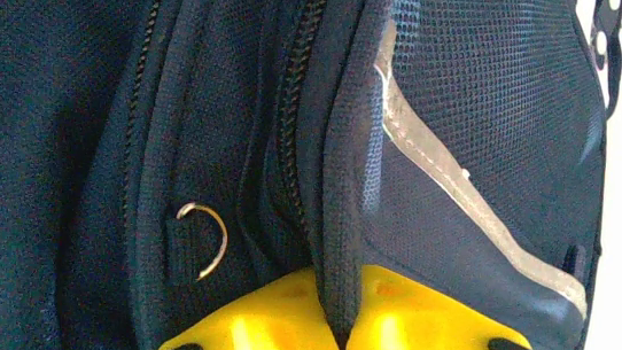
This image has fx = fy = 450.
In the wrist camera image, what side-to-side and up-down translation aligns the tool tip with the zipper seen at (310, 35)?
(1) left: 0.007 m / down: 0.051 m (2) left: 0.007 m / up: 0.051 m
2
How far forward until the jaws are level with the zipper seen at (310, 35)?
0.009 m.
